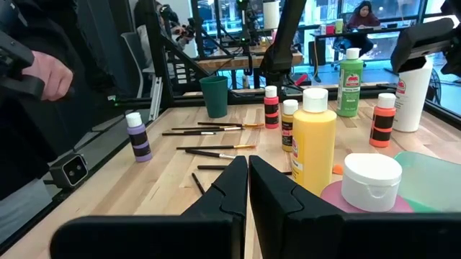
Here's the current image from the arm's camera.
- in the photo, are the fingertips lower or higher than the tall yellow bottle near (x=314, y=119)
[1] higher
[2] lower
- 2
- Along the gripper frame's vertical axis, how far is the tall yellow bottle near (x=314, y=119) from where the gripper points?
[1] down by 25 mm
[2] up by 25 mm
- 1
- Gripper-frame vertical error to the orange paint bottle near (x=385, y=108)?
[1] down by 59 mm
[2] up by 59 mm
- 1
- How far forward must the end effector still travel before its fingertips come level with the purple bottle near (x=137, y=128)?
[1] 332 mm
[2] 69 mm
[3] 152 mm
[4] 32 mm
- 1
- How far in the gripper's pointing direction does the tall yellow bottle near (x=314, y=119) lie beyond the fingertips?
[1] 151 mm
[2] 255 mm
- 1
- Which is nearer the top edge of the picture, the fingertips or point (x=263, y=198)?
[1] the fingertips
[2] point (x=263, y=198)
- 1
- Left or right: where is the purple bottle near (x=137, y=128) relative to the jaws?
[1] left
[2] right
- 1
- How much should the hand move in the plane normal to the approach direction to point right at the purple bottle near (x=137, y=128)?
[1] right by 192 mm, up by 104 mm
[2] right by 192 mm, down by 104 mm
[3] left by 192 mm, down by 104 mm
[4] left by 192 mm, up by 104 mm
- 3
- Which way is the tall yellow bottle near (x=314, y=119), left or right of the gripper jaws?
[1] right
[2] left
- 1
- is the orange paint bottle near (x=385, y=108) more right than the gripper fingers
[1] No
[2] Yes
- 2
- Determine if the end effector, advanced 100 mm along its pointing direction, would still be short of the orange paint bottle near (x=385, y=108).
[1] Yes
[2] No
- 1
